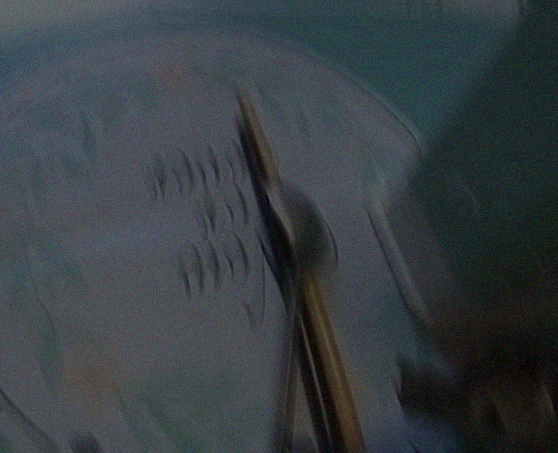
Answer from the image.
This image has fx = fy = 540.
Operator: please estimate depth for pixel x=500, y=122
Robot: 14.0 centimeters
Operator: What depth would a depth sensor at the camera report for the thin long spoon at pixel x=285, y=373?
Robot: 15.6 centimeters
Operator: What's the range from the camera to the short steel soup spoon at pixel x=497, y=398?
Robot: 17.4 centimeters
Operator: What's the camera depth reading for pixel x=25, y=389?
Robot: 13.0 centimeters
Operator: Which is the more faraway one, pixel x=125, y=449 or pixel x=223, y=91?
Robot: pixel x=223, y=91
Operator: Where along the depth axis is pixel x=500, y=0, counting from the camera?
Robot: 37.7 centimeters
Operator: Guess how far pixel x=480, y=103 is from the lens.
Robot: 14.6 centimeters
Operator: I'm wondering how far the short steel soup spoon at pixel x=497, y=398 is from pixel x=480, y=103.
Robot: 10.2 centimeters
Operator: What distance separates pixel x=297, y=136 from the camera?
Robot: 21.2 centimeters
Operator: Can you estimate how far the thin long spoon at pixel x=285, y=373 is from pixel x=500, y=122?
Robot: 9.7 centimeters
